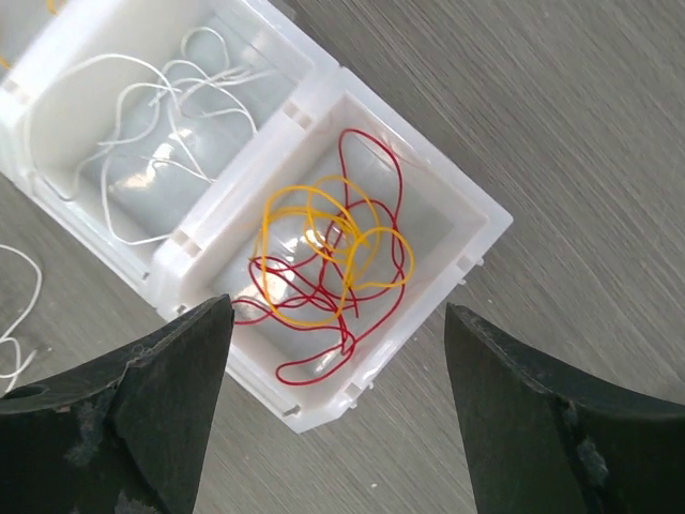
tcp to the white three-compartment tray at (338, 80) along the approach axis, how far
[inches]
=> 5.6 in
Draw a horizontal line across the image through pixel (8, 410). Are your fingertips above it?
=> yes
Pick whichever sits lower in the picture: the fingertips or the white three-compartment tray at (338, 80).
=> the fingertips
